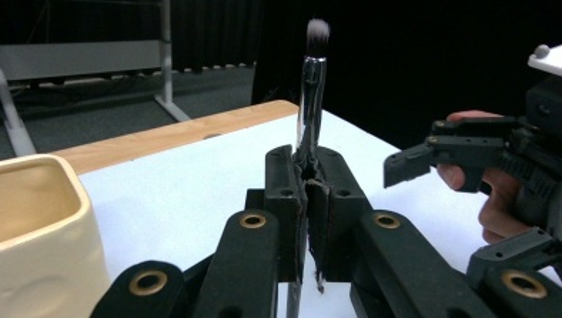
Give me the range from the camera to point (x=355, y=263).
8.0 centimetres
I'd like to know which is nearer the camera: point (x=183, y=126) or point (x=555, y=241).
Point (x=555, y=241)
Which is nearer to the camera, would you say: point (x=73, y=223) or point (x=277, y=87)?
Point (x=73, y=223)
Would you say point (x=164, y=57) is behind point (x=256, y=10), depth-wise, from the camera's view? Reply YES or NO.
NO
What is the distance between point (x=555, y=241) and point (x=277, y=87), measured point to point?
153.6 centimetres
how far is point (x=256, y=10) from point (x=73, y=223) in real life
261.1 centimetres
